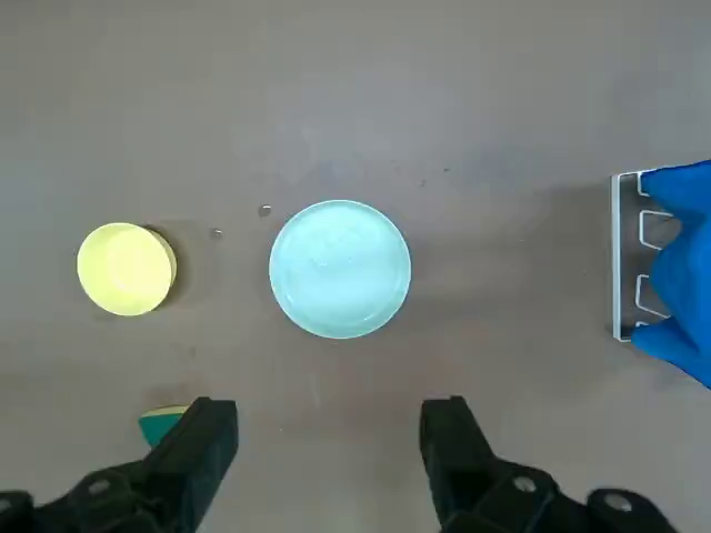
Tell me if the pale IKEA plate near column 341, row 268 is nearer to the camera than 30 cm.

no

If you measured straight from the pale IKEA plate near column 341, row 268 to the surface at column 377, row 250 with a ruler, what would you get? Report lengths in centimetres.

5.3 cm

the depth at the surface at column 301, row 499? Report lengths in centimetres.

64.4 cm

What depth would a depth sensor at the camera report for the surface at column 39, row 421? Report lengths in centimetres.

62.4 cm

